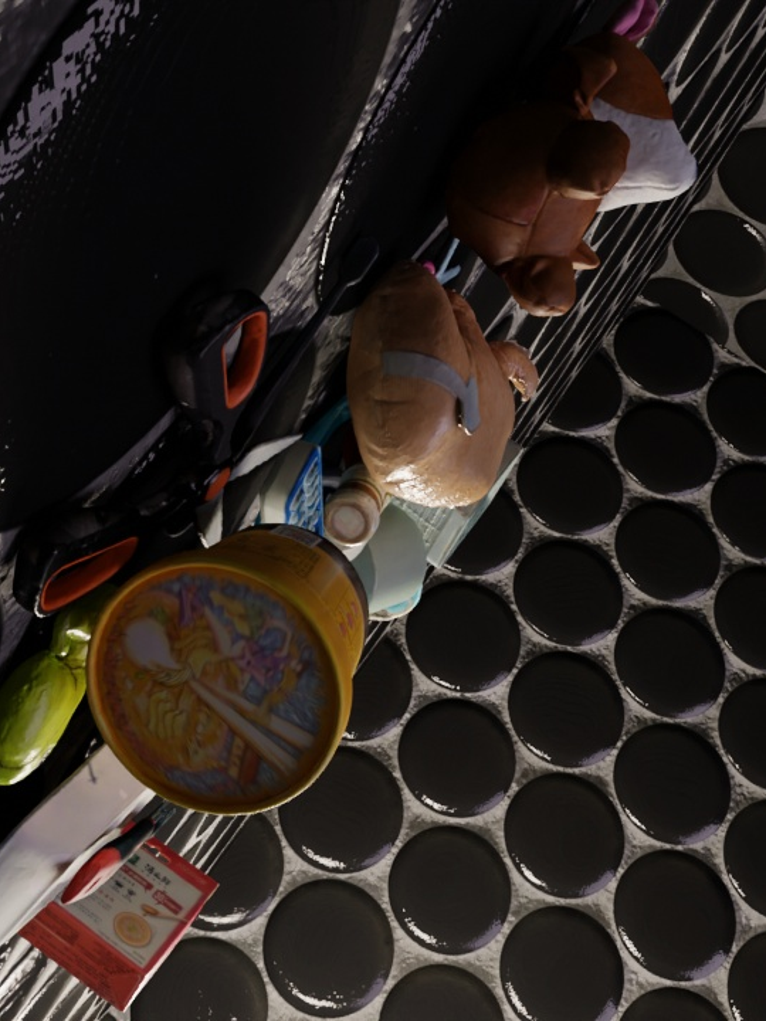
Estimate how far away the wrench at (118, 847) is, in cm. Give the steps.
Edges: (61, 904), (169, 803)
Actual size across the line of sight ~ 9.1 cm
Size in pixels = sqrt((169 - 61)**2 + (904 - 803)**2) = 148 px
Focal length ~ 1300 px
Distance = focal length * actual size / size in pixels = 1300 * 9.1 / 148 = 79.9 cm
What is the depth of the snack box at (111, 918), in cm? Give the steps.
Edges: (167, 846), (70, 973)
Actual size across the line of sight ~ 11.9 cm
Size in pixels = sqrt((167 - 70)**2 + (973 - 846)**2) = 160 px
Distance = focal length * actual size / size in pixels = 1300 * 11.9 / 160 = 96.7 cm
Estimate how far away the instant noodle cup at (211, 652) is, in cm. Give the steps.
Edges: (240, 530), (240, 815)
Actual size across the line of sight ~ 13.4 cm
Size in pixels = 815 - 530 = 285 px
Distance = focal length * actual size / size in pixels = 1300 * 13.4 / 285 = 61.1 cm
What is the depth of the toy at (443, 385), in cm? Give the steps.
Edges: (419, 264), (420, 506)
Actual size across the line of sight ~ 15.1 cm
Size in pixels = sqrt((420 - 419)**2 + (506 - 264)**2) = 242 px
Distance = focal length * actual size / size in pixels = 1300 * 15.1 / 242 = 81.1 cm
